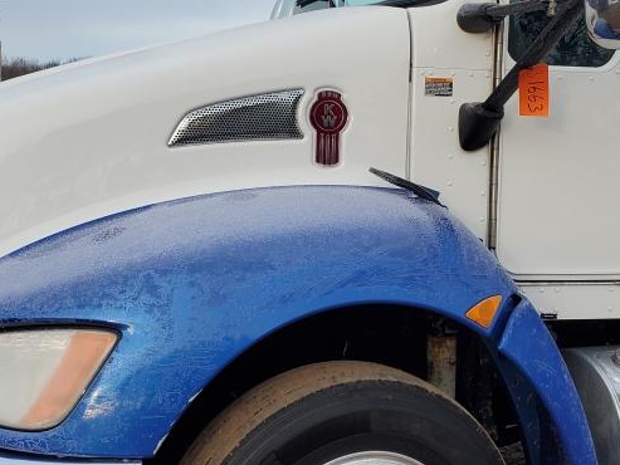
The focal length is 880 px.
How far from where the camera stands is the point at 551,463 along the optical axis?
269 centimetres

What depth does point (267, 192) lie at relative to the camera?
2.49 m

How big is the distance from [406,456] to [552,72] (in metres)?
1.30

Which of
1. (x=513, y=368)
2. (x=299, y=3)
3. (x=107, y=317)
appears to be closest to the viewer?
(x=107, y=317)

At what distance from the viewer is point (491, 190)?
9.07 ft

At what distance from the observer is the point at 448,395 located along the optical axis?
103 inches

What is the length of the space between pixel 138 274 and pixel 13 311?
1.00 feet

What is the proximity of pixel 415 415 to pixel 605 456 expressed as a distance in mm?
791

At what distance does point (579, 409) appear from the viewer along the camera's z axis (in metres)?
2.53

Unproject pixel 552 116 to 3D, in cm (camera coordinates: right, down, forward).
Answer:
(78, -37, 277)

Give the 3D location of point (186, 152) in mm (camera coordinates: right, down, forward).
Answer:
(-347, -229, 2549)

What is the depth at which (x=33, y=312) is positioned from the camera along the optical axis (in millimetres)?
2169

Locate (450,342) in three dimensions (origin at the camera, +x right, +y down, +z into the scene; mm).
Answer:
(427, 331, 2655)

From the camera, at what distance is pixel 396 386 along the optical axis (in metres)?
2.35

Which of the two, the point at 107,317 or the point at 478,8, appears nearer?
the point at 107,317

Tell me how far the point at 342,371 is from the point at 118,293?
629 millimetres

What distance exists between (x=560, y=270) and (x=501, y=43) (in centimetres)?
76

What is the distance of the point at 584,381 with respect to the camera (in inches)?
112

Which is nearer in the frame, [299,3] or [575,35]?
[575,35]

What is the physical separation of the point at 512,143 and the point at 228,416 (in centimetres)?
121

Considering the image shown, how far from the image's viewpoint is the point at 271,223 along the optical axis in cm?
233

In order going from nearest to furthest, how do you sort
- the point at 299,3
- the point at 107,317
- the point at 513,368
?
the point at 107,317 → the point at 513,368 → the point at 299,3
